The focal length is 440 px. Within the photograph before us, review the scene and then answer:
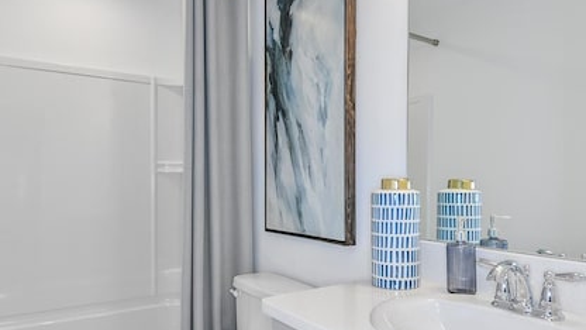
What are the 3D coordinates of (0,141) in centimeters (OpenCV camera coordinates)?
(-155, -12, 241)

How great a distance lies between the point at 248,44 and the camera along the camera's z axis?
2192 millimetres

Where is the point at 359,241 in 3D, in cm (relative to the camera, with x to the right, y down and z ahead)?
(24, 27, 154)

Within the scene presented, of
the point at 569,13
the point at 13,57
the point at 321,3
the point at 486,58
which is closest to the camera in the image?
the point at 569,13

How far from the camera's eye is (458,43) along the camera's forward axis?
1.30 m

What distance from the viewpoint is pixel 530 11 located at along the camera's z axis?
1117mm

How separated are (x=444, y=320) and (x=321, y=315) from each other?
12.2 inches

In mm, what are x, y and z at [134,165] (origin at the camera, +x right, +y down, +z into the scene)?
(-982, 9, 2797)

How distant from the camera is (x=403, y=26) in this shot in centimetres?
142

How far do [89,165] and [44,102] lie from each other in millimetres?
415

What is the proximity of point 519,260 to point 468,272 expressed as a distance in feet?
0.42

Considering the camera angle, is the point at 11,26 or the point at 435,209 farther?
the point at 11,26

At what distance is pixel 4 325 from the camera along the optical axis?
7.53 ft

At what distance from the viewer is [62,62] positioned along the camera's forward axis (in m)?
2.61

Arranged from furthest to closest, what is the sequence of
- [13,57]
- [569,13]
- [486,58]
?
[13,57], [486,58], [569,13]

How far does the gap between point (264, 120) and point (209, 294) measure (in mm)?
838

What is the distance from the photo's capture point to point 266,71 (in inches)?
81.0

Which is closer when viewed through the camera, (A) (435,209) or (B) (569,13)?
(B) (569,13)

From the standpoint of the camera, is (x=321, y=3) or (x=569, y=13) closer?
(x=569, y=13)

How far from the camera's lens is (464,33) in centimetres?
128

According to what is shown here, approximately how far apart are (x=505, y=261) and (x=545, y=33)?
556mm

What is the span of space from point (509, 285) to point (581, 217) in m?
0.22

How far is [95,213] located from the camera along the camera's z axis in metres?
2.65
